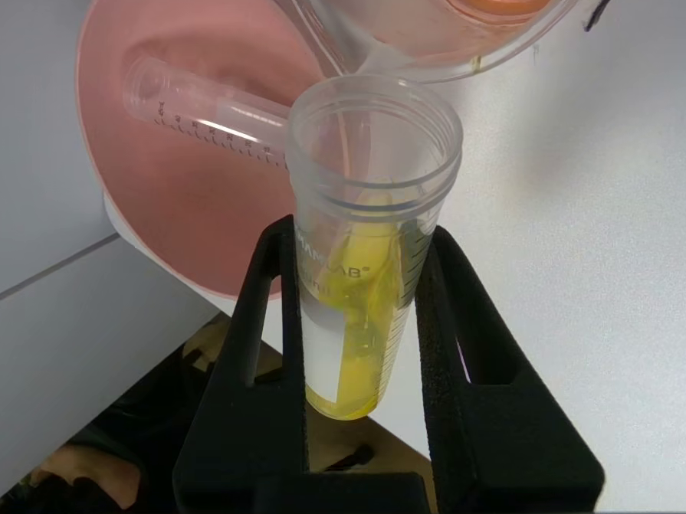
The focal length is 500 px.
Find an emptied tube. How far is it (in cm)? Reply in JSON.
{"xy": [177, 99], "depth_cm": 23.6}
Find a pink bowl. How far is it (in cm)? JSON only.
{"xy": [198, 198], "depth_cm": 28.0}
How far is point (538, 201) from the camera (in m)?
0.23
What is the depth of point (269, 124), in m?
0.23
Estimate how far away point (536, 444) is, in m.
0.07
